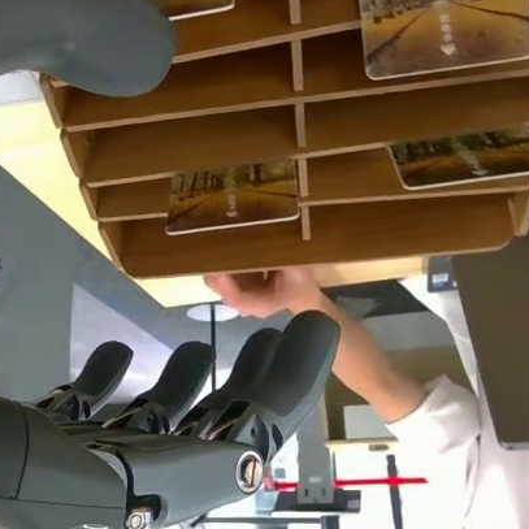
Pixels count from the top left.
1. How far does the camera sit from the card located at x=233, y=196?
22.1cm
